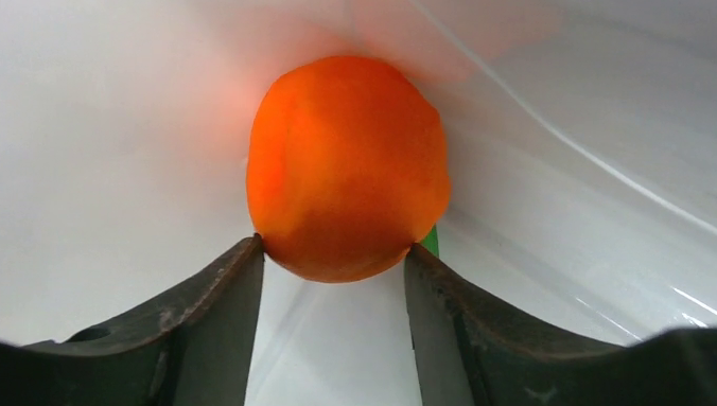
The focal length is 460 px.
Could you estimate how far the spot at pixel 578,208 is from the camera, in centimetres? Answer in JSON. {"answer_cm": 15.6}
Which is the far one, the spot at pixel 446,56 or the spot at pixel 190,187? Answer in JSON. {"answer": "spot at pixel 190,187"}
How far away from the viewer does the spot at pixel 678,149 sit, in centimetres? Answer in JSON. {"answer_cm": 14.5}
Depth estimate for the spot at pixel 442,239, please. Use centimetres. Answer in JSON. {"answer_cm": 17.6}
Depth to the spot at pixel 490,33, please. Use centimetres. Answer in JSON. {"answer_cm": 15.6}
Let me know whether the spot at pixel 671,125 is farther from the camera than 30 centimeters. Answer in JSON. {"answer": false}
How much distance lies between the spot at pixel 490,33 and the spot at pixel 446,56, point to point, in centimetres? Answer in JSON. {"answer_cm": 1.6}
